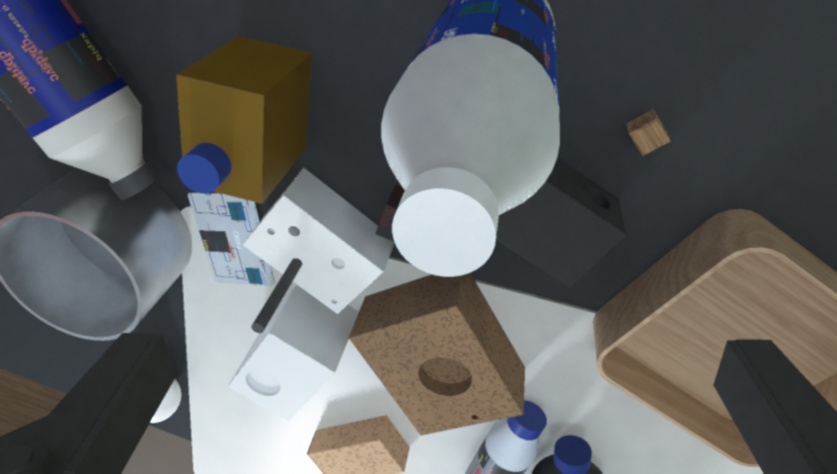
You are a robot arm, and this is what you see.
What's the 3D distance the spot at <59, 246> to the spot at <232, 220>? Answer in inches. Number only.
6.0
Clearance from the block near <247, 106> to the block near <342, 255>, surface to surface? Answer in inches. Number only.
0.5
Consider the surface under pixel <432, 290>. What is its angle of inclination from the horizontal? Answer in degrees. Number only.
90
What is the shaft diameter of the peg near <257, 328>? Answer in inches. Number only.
0.3
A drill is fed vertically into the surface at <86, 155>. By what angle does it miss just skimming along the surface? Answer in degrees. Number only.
53
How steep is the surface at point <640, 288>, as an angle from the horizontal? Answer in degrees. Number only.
90
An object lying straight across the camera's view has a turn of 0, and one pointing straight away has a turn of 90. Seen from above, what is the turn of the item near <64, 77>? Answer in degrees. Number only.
64
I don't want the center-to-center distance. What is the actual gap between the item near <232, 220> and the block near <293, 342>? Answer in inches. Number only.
0.5
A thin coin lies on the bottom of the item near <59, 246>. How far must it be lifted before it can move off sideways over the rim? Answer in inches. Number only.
2.6
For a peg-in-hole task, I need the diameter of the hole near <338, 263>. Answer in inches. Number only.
0.4
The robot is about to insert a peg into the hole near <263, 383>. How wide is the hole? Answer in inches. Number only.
1.1
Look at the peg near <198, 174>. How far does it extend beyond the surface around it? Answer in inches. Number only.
0.6
